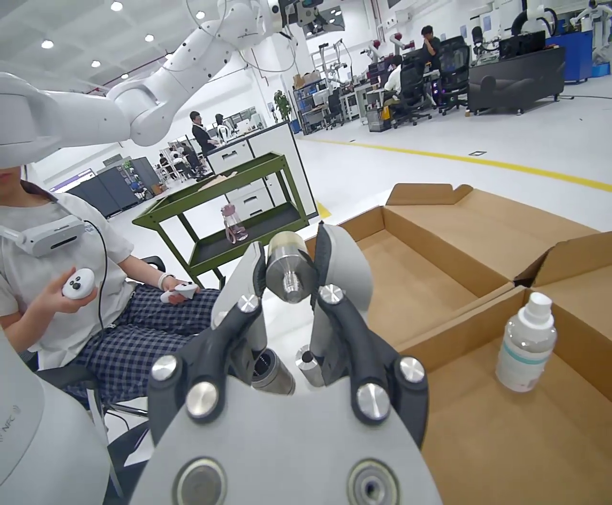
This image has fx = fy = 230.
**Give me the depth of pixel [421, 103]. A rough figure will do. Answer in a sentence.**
Relative to the camera, pixel [421, 103] sits at a depth of 3.79 m.

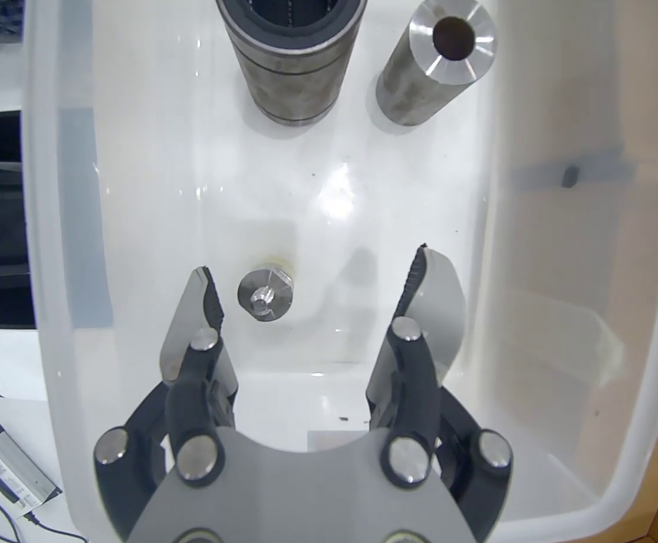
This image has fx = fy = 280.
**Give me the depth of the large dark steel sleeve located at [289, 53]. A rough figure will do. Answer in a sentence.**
Relative to the camera, the large dark steel sleeve located at [289, 53] sits at a depth of 0.09 m.

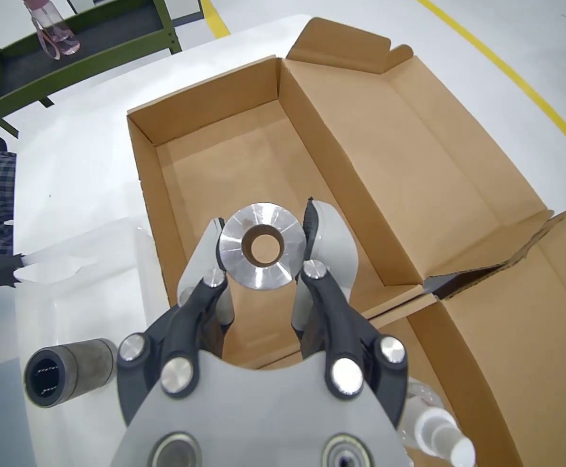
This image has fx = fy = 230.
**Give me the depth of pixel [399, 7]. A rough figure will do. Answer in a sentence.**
Relative to the camera, pixel [399, 7] sits at a depth of 1.37 m.

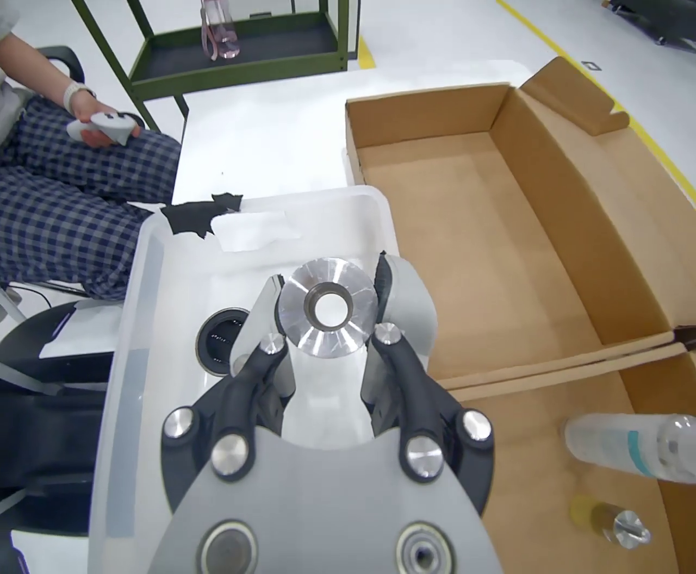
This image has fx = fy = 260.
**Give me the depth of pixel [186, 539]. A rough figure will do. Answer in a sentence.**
Relative to the camera, pixel [186, 539] sits at a depth of 0.04 m.

